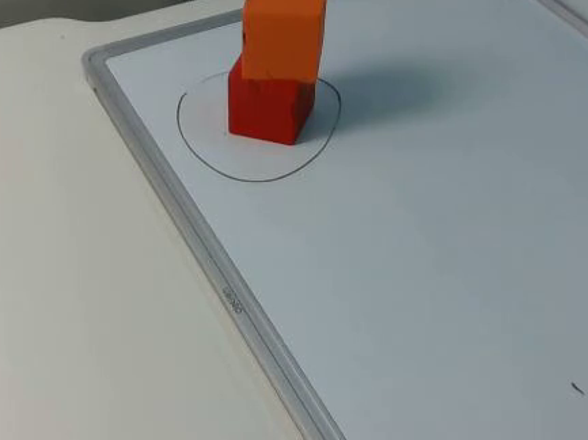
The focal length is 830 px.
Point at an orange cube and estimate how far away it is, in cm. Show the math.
Position in the image: (285, 4)
Edges: (243, 24), (322, 30)
Size in the image = √((322 − 243)² + (30 − 24)²) = 79 px
Actual size ≈ 5.0 cm
Depth = focal length × actual size ÷ size in the image = 830 × 5.0 ÷ 79 = 52.5 cm
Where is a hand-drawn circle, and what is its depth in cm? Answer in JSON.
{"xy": [238, 158], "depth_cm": 59.3}
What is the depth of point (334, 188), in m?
0.568
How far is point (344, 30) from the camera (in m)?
0.698
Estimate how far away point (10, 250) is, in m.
0.547
